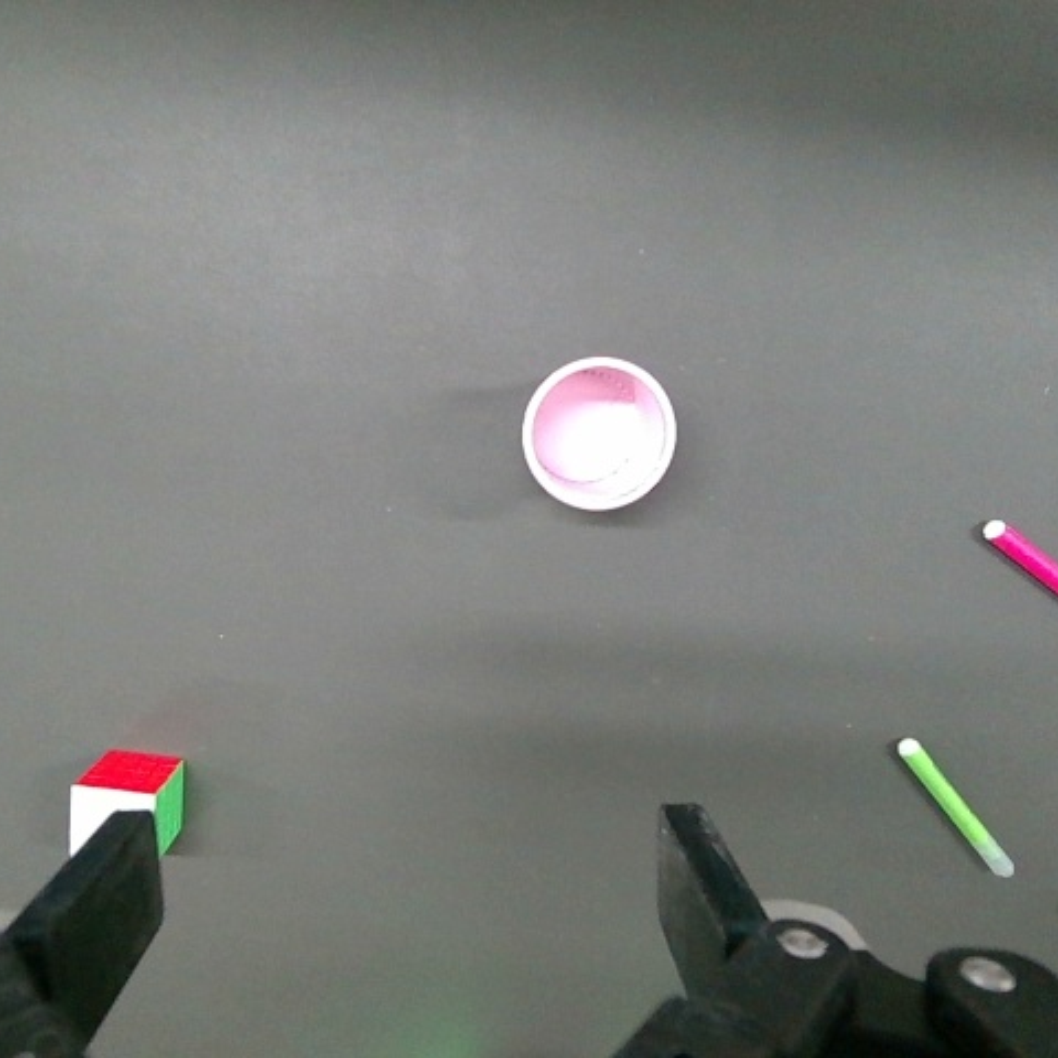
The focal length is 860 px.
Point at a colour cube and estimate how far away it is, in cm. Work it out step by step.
Location: (128, 781)
Edges: (71, 802), (181, 802)
Apparent size = 181 − 71 = 110 px
Real size ≈ 7.6 cm
Depth = focal length × real size ÷ apparent size = 860 × 7.6 ÷ 110 = 59.4 cm
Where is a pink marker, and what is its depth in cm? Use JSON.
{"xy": [999, 534], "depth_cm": 59.3}
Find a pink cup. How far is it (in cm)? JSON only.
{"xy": [598, 424], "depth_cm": 59.0}
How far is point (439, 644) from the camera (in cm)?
62.8
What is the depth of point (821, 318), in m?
0.579
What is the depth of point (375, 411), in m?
0.600
